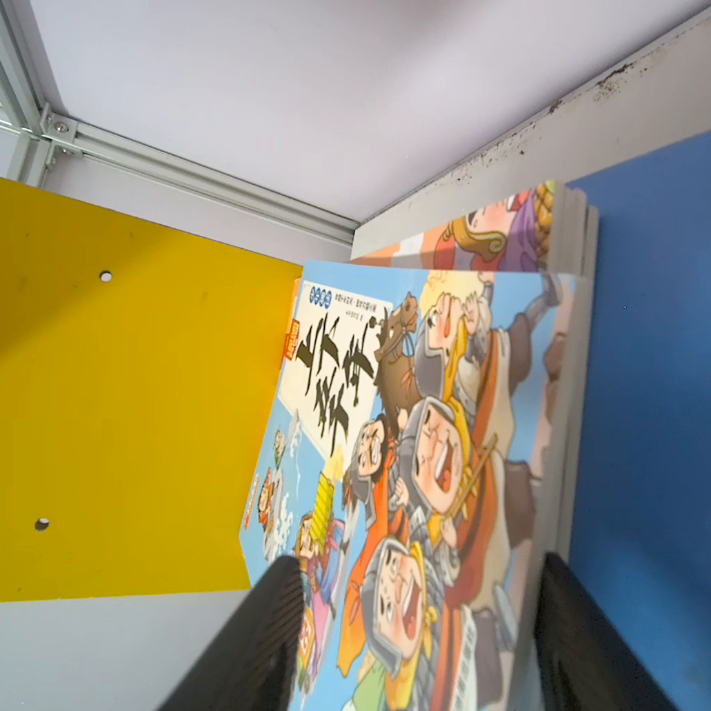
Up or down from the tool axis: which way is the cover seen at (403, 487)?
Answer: Down.
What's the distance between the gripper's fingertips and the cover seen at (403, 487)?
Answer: Approximately 5.0 centimeters.
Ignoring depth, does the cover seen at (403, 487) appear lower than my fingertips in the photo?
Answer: No.
